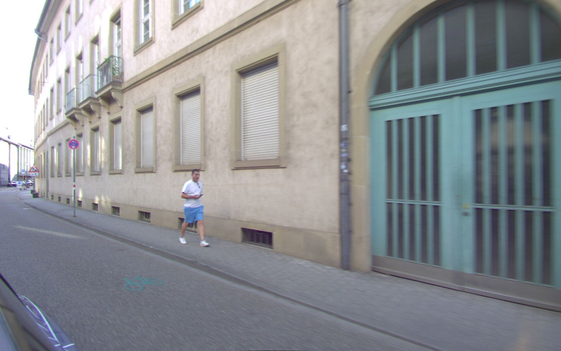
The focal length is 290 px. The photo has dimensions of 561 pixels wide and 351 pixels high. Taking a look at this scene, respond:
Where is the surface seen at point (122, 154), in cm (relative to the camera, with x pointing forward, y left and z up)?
(1127, 594, 74)

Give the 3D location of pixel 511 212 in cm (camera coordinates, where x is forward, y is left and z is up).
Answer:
(359, -289, -45)

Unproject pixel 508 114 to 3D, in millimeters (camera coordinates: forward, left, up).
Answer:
(3637, -2900, 724)

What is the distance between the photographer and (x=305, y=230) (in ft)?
17.3

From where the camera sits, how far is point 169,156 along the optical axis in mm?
8765

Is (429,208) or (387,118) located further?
(387,118)

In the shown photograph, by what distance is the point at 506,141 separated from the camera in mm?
3610

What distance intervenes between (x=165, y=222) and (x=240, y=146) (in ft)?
12.7

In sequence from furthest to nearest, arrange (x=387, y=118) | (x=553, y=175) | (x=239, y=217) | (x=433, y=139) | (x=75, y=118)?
(x=75, y=118) → (x=239, y=217) → (x=387, y=118) → (x=433, y=139) → (x=553, y=175)

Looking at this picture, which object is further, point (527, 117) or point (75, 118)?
point (75, 118)

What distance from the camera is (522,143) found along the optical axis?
356 centimetres

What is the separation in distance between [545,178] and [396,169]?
1716 mm

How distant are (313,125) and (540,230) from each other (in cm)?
336

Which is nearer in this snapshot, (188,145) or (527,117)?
(527,117)

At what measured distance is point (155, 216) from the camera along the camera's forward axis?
30.6 feet

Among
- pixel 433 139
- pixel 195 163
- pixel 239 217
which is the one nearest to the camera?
pixel 433 139

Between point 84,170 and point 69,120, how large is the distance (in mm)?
2754

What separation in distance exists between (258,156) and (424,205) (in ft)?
11.3

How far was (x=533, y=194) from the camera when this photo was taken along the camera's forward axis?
3.49 meters

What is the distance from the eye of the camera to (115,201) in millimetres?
11767

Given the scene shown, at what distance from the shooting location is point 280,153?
595 cm

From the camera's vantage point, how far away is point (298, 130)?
5.41 m

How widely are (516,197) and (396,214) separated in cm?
147
